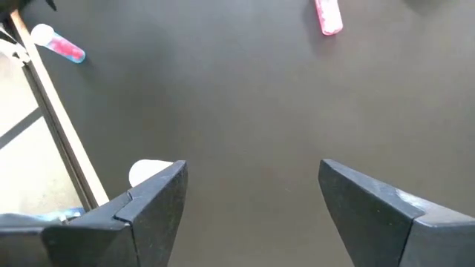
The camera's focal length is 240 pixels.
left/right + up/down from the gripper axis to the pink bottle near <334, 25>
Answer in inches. 3.9 inches right and 3.0 inches up.
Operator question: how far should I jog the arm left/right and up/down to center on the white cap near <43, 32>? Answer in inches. 10.2 inches left and 2.7 inches up.
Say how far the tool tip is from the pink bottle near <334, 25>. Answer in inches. 9.5 inches.
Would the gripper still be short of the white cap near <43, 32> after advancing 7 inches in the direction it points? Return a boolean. True
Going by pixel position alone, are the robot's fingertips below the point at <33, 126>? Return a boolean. True.
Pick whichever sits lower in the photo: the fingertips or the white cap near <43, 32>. The fingertips.
